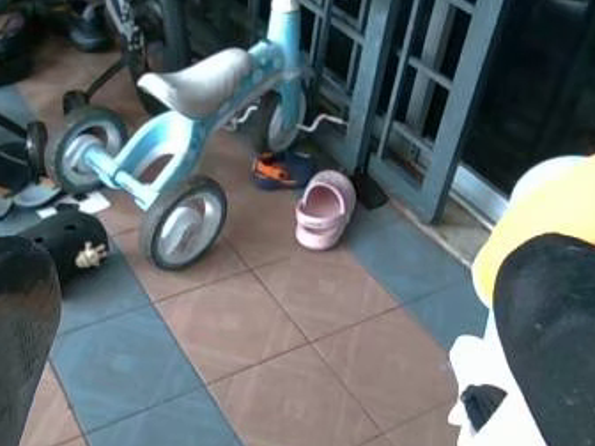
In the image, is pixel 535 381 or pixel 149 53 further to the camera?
pixel 149 53

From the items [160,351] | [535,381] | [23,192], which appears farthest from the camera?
[23,192]

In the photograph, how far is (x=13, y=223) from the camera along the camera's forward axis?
4.141 feet

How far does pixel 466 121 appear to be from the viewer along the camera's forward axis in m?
1.199

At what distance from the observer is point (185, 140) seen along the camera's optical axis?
48.00 inches

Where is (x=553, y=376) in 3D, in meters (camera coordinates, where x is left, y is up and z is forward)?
(-0.031, -0.019, 0.090)

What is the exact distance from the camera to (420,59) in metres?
1.262

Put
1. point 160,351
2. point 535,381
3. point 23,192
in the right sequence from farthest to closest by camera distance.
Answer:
1. point 23,192
2. point 160,351
3. point 535,381

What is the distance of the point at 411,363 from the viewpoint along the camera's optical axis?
44.48 inches

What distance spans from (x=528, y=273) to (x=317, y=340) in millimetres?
1058

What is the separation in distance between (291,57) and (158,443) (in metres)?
0.711

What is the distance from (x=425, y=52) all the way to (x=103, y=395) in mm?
767

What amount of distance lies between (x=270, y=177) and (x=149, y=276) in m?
0.312

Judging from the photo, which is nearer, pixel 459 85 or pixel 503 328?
pixel 503 328

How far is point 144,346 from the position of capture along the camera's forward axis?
3.602 feet

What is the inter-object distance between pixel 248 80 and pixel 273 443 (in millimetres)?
620

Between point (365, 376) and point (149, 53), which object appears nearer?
point (365, 376)

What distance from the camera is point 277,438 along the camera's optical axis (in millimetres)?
1007

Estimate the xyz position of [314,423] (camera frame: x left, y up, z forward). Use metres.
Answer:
(-0.025, -0.285, 1.031)

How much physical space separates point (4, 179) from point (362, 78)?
68.2 cm

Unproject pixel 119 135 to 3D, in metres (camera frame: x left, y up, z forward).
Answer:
(0.324, 0.161, 1.312)

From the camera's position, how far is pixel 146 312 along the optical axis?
3.772ft

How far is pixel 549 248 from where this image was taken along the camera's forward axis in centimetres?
9.7
